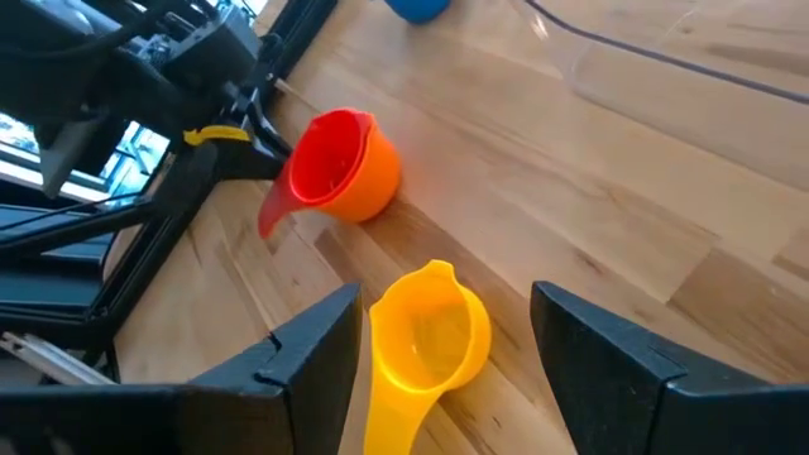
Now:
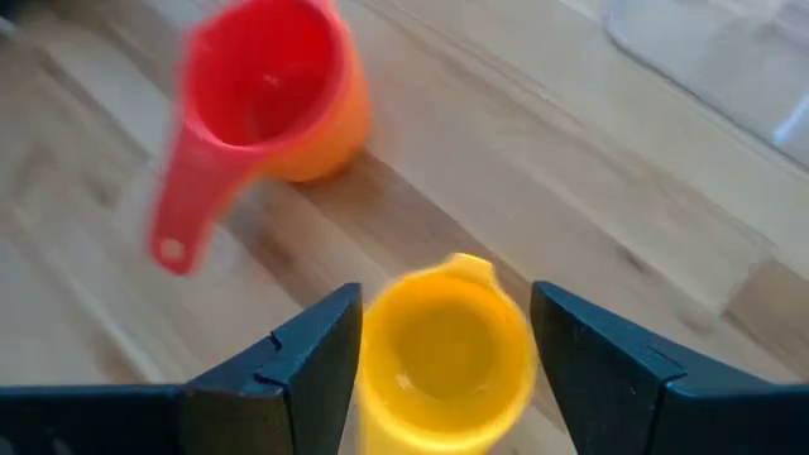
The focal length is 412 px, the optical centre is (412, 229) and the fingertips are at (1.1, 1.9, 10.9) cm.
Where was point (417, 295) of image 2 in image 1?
[408, 291]
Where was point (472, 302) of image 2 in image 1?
[451, 296]
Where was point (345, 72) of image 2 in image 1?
[366, 150]
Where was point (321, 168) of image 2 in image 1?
[370, 212]
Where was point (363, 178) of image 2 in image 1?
[397, 216]
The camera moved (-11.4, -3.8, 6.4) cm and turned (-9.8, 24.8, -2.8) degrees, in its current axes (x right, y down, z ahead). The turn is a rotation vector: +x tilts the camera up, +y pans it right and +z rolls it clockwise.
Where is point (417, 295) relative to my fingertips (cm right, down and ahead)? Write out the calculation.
Match in image 1: (408, 291)
Lens distortion: small
With the camera's turn undone = (408, 291) rotated by (9.8, -24.8, 2.8) degrees = (216, 217)
Disparity in x = 216 - 417 = -201 px
Pixels from centre = 216 - 412 = -196 px
Depth = (focal length × move right - pixels from centre × move ahead) / disparity = (412 × (-11.4) - (-196) × 6.4) / (-201) = (-4696.8 - (-1254.4)) / (-201) = -3442.4 / (-201) = 17.1 cm
Right of the camera = (x - centre x) × depth / focal length = (417 - 412) × 17.1 / 412 = 0.2 cm
Down from the camera = (y - centre y) × depth / focal length = (295 - 229) × 17.1 / 412 = 2.7 cm
Offset = (right, down, depth) - fingertips = (0.2, 2.7, 17.1) - (1.1, 1.9, 10.9) = (-0.9, 0.8, 6.2) cm
Would closing now pinch that exact spot? no
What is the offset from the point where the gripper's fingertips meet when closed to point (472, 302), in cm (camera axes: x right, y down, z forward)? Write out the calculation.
Match in image 1: (451, 296)
Lens distortion: small
With the camera's turn undone = (451, 296) rotated by (9.8, -24.8, 2.8) degrees = (266, 223)
Disparity in x = 266 - 472 = -206 px
Pixels from centre = 266 - 412 = -146 px
Depth = (focal length × move right - pixels from centre × move ahead) / disparity = (412 × (-11.4) - (-146) × 6.4) / (-206) = (-4696.8 - (-934.4)) / (-206) = -3762.4 / (-206) = 18.3 cm
Right of the camera = (x - centre x) × depth / focal length = (472 - 412) × 18.3 / 412 = 2.7 cm
Down from the camera = (y - centre y) × depth / focal length = (302 - 229) × 18.3 / 412 = 3.2 cm
Offset = (right, down, depth) - fingertips = (2.7, 3.2, 18.3) - (1.1, 1.9, 10.9) = (1.6, 1.3, 7.4) cm
Would closing now pinch that exact spot? no
